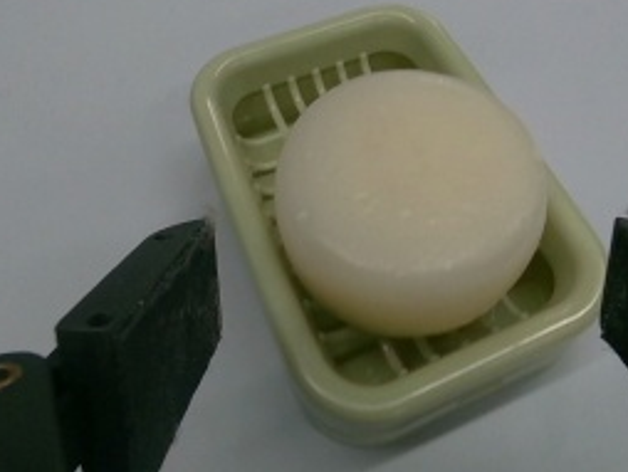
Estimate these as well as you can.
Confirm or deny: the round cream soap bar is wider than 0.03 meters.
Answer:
Yes
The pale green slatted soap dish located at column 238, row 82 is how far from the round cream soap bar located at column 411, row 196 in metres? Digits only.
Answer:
0.077
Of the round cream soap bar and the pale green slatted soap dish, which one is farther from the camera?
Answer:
pale green slatted soap dish
